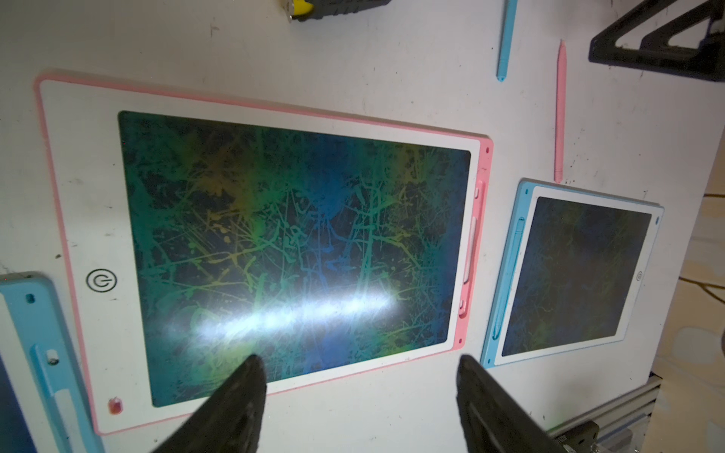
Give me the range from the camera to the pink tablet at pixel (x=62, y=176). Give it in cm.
Approximately 12.7 centimetres
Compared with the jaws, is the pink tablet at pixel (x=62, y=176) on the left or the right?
Left
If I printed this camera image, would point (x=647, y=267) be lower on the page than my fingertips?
No
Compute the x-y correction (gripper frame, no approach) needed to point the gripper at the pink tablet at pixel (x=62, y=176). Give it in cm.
Left 15.0 centimetres, up 5.1 centimetres
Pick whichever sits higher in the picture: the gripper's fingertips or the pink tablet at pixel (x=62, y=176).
The pink tablet at pixel (x=62, y=176)
